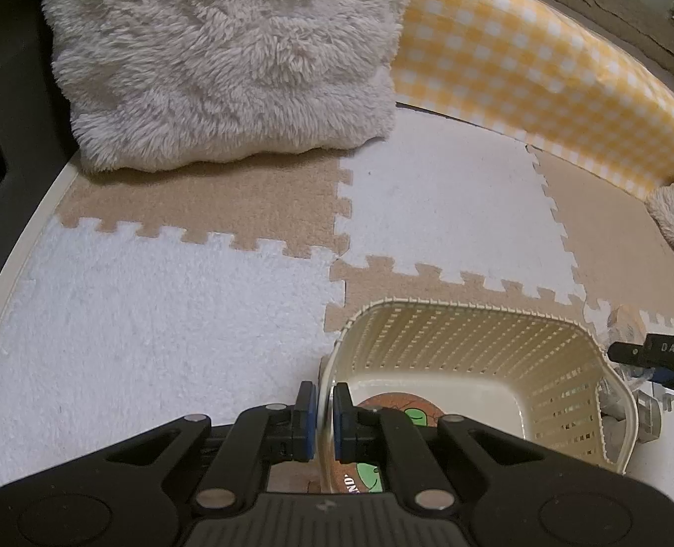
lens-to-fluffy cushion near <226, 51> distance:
257mm
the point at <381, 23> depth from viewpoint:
301mm
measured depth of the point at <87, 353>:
238mm
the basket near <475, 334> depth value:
233mm
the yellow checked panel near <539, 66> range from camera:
389mm
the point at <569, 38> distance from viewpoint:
343mm
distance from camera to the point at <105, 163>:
304mm
